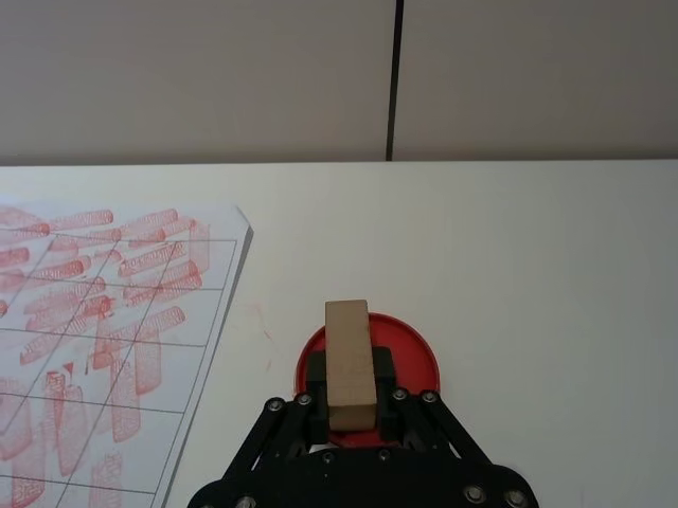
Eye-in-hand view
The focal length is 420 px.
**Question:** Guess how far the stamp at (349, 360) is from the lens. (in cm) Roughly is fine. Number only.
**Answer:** 16

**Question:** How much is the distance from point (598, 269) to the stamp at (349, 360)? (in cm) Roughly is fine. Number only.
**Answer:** 17

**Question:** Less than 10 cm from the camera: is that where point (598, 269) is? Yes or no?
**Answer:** No.

